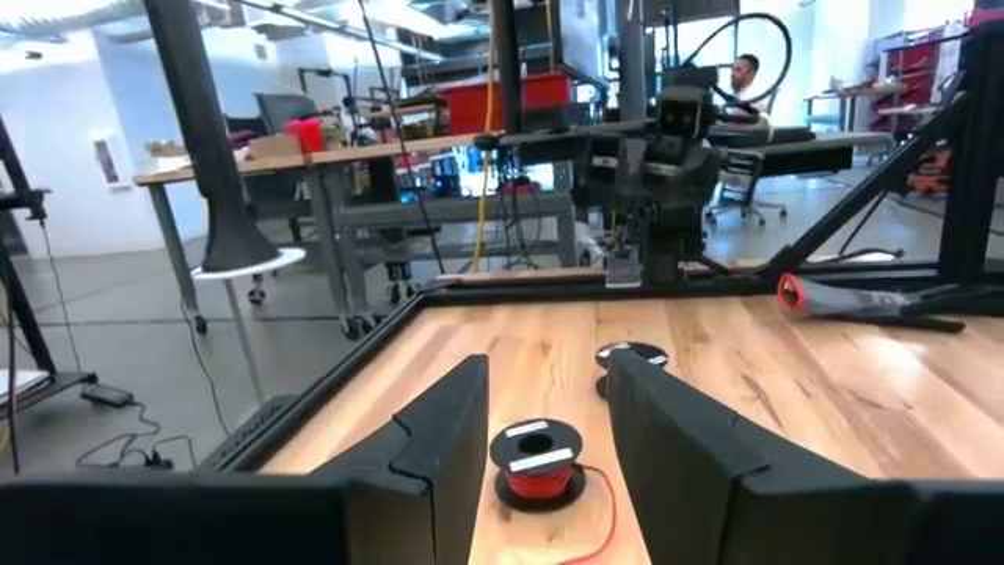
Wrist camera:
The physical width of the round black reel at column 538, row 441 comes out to 5.1 cm.
